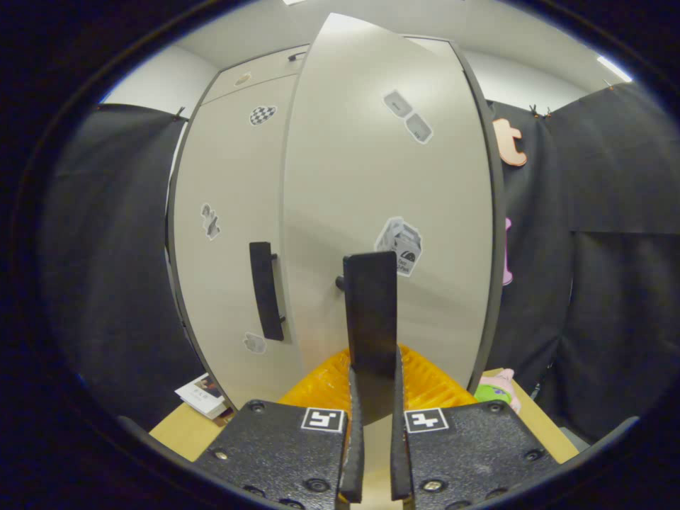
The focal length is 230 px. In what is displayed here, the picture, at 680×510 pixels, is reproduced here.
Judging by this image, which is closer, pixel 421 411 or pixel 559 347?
pixel 421 411

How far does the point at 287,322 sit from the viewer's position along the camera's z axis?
318mm

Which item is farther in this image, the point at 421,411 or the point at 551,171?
the point at 551,171

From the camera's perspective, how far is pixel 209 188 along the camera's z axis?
317 millimetres

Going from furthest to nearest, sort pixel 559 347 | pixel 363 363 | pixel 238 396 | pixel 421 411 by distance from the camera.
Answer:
pixel 559 347
pixel 238 396
pixel 363 363
pixel 421 411

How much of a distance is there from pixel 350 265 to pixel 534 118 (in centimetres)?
141.4

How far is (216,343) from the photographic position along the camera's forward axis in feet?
1.189

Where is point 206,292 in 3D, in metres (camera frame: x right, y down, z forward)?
(-0.236, 0.070, 0.343)

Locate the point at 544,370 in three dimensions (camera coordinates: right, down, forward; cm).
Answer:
(108.7, 73.8, 70.1)

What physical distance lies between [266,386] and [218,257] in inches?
11.18

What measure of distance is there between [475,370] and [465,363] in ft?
0.128

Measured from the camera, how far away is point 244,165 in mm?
302

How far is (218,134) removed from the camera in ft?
1.010

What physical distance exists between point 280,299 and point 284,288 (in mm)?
19

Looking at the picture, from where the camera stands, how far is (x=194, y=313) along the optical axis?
35.9cm

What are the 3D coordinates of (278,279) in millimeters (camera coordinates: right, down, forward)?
(-87, 38, 310)

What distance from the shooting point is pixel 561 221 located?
66.4 centimetres

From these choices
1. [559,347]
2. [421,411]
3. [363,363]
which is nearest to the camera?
[421,411]

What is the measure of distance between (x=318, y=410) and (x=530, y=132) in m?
1.353

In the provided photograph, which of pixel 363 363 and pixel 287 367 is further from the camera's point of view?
pixel 287 367

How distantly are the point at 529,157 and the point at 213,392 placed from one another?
163.5cm

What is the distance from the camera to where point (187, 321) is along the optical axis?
1.159 ft

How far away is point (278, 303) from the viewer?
315mm
